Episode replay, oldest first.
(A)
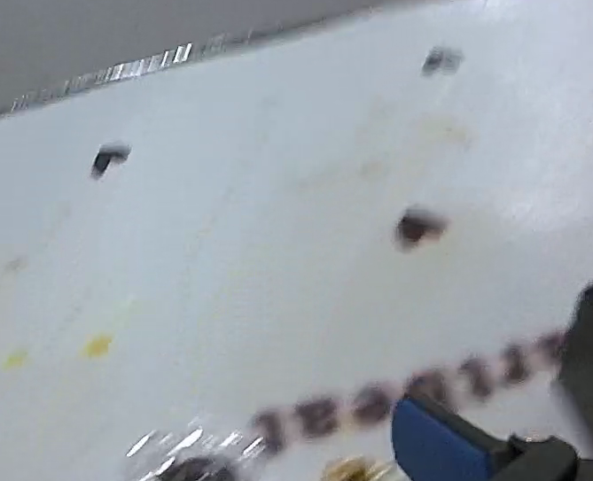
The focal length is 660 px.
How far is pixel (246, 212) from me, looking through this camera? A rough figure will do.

412 millimeters

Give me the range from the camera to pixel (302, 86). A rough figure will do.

498 millimeters

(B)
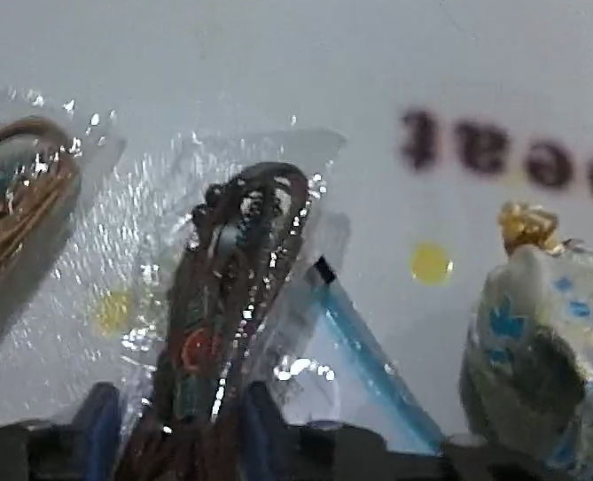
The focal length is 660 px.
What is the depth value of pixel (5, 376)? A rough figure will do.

191 millimeters

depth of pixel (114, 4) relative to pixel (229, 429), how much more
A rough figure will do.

125 millimeters

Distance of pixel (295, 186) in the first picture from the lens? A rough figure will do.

422 millimeters

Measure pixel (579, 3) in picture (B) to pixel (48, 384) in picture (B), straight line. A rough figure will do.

268 millimeters

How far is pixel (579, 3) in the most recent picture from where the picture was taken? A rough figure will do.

267 millimeters

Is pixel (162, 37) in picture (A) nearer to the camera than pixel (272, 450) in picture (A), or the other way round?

pixel (272, 450) in picture (A)

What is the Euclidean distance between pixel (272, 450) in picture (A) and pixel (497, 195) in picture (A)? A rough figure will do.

205 millimeters

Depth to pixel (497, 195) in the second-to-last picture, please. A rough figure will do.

392 millimeters

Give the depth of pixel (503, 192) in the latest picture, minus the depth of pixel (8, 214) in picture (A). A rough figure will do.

-220 millimeters

